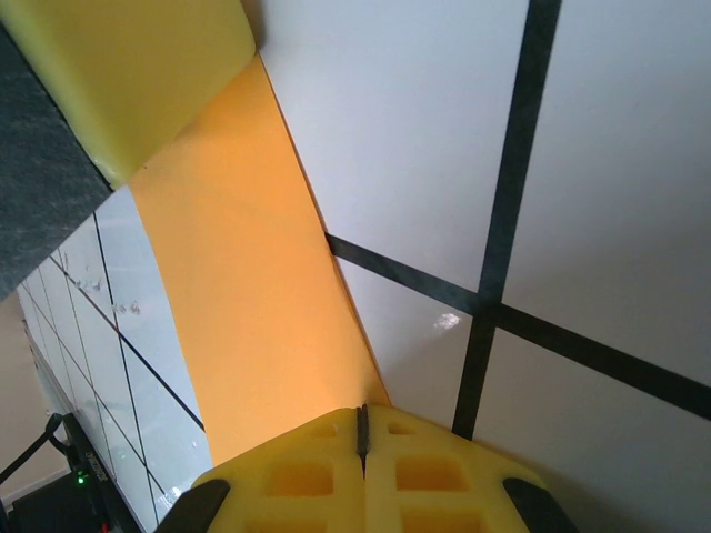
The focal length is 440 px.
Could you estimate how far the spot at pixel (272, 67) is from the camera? Estimated at 8.7 centimeters.
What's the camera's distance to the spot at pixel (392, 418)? 8.5 centimeters or so.
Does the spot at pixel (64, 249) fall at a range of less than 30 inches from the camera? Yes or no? Yes.
